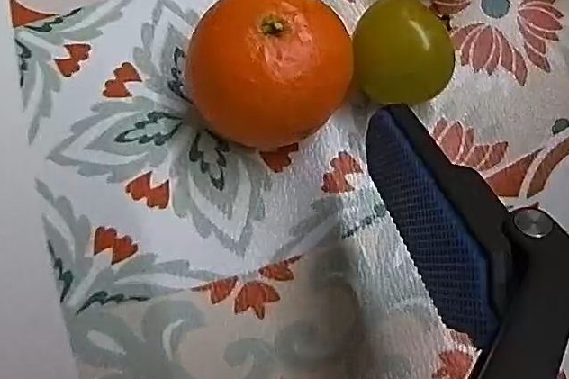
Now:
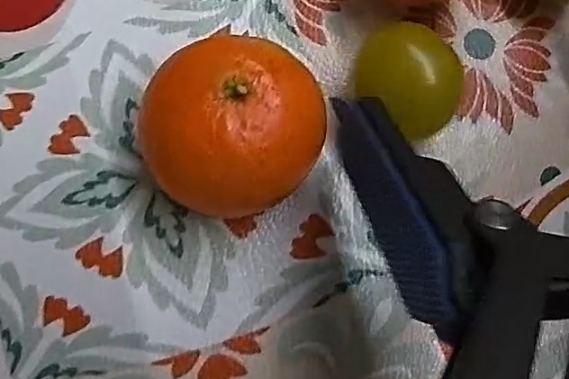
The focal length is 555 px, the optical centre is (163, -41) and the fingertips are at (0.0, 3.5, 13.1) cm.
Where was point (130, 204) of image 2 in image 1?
[177, 141]
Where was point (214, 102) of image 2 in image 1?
[254, 36]
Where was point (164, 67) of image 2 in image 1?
[208, 13]
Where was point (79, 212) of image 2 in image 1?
[130, 149]
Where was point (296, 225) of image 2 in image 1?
[327, 161]
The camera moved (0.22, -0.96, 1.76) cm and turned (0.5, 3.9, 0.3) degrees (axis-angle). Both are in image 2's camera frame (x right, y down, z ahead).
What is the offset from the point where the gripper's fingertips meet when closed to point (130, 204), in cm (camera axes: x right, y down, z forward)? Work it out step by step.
Match in image 1: (177, 141)
Lens distortion: too large to triangulate
Depth ≈ 12.7 cm
Right of the camera ≈ -0.8 cm
Down from the camera ≈ 6.1 cm
From the fingertips = (right, down, depth) − fingertips = (-0.8, 6.1, 12.7) − (0.0, 3.5, 13.1) = (-0.8, 2.6, -0.4) cm
Between the fingers? no
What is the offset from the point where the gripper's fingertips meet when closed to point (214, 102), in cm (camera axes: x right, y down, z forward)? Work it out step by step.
Match in image 1: (254, 36)
Lens distortion: small
Corrected for the turn = (254, 36) rotated by (-0.5, -3.9, -0.3) degrees = (216, 40)
Disparity in y = 40 − 102 = -62 px
Pixels from centre = 40 − (-41) = 81 px
Depth = (focal length × move down − pixels from centre × move ahead) ÷ disparity = (555 × (-0.96) − 81 × 1.76) ÷ (-62) = (-532.8 − 142.56) ÷ (-62) = -675.36 ÷ (-62) = 10.9 cm
Right of the camera = (x − centre x) × depth ÷ focal length = (214 − 163) × 10.9 ÷ 555 = 1.0 cm
Down from the camera = (y − centre y) × depth ÷ focal length = (102 − (-41)) × 10.9 ÷ 555 = 2.8 cm
From the fingertips = (right, down, depth) − fingertips = (1.0, 2.8, 10.9) − (0.0, 3.5, 13.1) = (1.0, -0.7, -2.2) cm
Between the fingers? maybe
